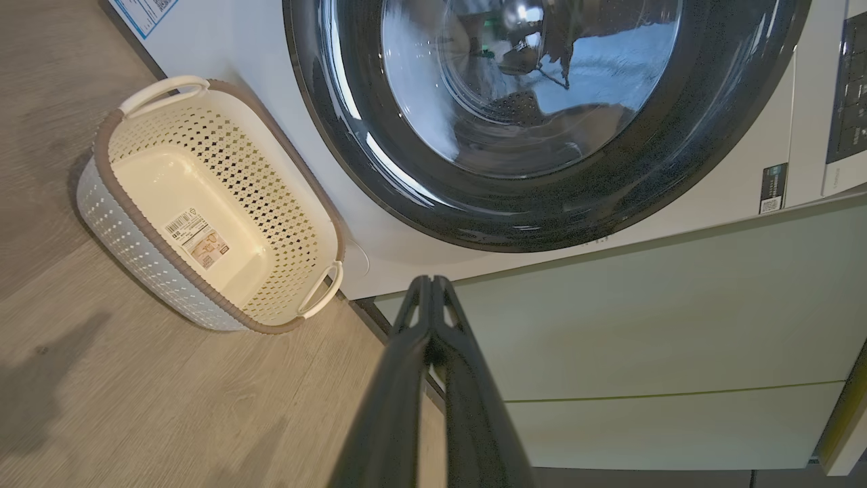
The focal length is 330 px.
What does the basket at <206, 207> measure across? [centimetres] Approximately 30.4 cm.
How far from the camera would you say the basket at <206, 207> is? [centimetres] Approximately 49.6 cm.
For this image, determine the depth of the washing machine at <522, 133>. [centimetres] Approximately 40.8 cm.
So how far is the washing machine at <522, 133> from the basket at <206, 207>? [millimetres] Approximately 472 mm.
